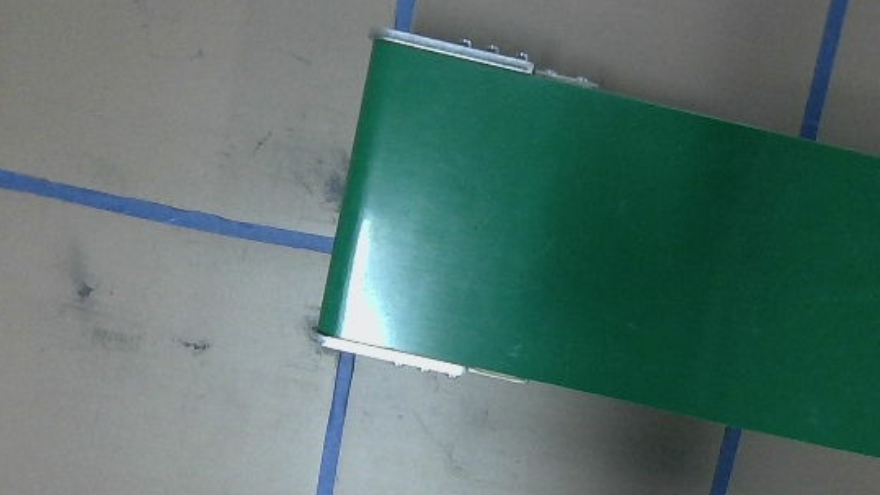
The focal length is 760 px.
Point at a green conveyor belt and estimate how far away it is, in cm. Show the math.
Position in the image: (546, 231)
Endpoints: (667, 408), (730, 123)
Apparent size = sqrt((730 - 667)**2 + (408 - 123)**2) = 292 px
Real size ~ 14.7 cm
Depth = focal length * real size / apparent size = 760 * 14.7 / 292 = 38.3 cm
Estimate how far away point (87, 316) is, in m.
0.460
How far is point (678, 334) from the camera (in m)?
0.386
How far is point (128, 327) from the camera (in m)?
0.460
